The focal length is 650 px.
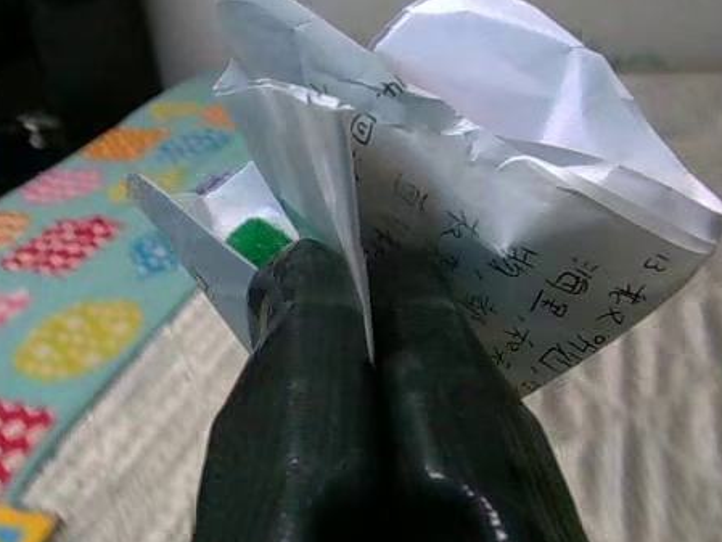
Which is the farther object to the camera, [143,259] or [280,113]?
[143,259]

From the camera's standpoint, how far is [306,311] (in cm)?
7.0

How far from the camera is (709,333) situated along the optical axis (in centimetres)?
58.8

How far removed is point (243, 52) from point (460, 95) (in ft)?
0.11

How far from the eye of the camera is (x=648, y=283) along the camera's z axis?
0.293 feet

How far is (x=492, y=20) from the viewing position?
10.2 cm

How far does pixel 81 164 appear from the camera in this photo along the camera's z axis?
1050 millimetres

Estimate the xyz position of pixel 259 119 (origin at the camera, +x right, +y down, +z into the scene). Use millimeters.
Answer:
(-15, -22, 92)

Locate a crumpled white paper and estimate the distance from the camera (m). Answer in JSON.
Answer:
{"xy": [492, 172], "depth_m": 0.087}

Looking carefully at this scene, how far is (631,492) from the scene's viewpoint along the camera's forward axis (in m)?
0.46

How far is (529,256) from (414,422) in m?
0.04

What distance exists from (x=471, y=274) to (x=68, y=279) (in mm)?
756

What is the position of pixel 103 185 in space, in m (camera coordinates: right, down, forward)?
(-0.401, -0.132, 0.975)

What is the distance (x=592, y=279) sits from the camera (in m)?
0.09

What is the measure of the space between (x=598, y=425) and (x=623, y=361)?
0.08 m

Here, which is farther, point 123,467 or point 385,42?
point 123,467

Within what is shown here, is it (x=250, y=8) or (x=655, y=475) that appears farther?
(x=655, y=475)

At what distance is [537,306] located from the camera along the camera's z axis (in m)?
0.10
